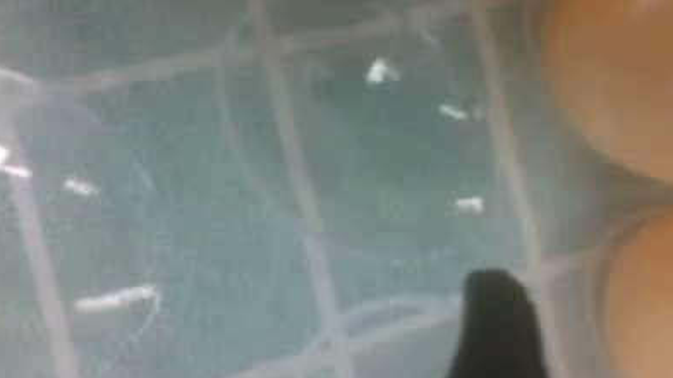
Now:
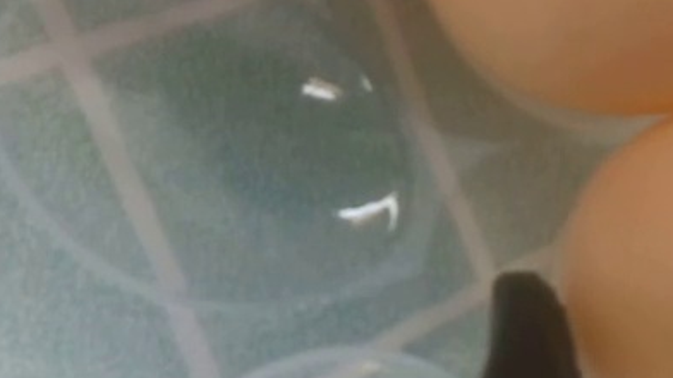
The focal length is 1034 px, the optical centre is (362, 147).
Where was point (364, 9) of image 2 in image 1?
[477, 49]
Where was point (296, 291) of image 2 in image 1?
[398, 251]
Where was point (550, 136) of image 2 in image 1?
[599, 167]
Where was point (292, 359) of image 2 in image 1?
[388, 302]
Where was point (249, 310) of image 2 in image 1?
[363, 259]
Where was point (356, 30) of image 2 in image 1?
[469, 63]
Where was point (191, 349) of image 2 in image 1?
[319, 281]
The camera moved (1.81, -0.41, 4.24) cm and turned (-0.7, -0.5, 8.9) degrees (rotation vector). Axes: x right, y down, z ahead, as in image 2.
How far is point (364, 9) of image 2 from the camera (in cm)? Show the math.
Match in image 1: (477, 49)
Lens distortion: small
Without the rotation = (477, 49) rotated by (0.7, 0.5, -8.9) degrees = (469, 19)
Disparity in x = 469 - 364 = 105 px
Pixels from centre = 469 - 362 = 107 px
Depth = (focal length · move right - pixels from centre · move ahead) / disparity = (1034 · 1.81 - 107 · 4.24) / 105 = (1871.54 - 453.68) / 105 = 1417.86 / 105 = 13.5 cm
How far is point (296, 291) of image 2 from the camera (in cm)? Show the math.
Match in image 1: (398, 251)
Lens distortion: small
Without the rotation = (398, 251) rotated by (0.7, 0.5, -8.9) degrees = (422, 231)
Disparity in x = 422 - 296 = 126 px
Pixels from centre = 422 - 362 = 60 px
Depth = (focal length · move right - pixels from centre · move ahead) / disparity = (1034 · 1.81 - 60 · 4.24) / 126 = (1871.54 - 254.4) / 126 = 1617.14 / 126 = 12.8 cm
